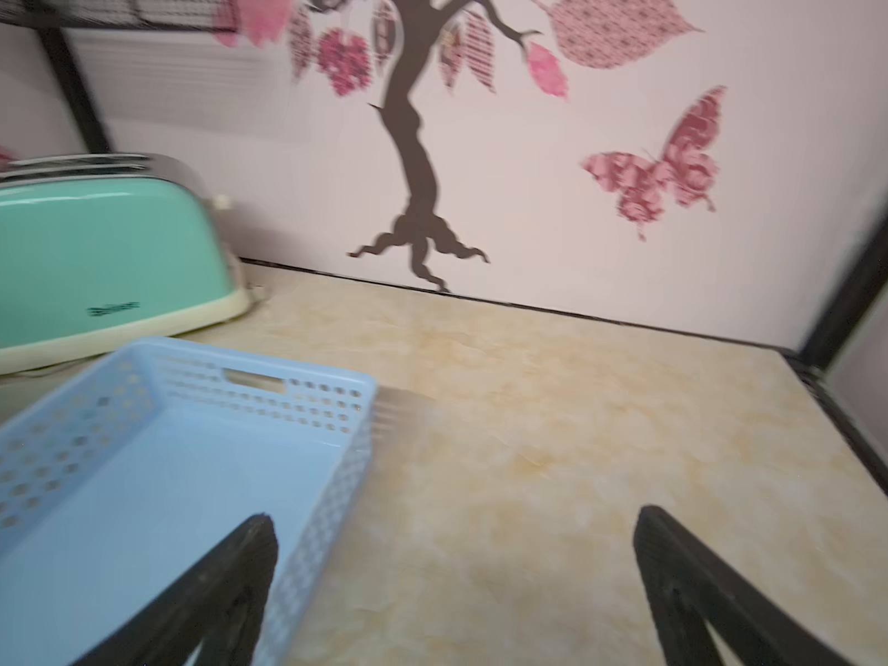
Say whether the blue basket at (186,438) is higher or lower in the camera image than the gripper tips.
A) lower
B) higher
B
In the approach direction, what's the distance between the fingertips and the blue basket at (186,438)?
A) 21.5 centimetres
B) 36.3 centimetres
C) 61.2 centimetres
A
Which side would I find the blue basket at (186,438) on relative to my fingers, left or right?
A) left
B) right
A
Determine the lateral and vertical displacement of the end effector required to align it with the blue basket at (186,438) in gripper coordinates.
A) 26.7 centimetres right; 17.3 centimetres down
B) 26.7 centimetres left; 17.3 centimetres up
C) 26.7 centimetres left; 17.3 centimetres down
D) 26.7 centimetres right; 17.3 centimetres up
C
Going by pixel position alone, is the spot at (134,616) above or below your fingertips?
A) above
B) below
B
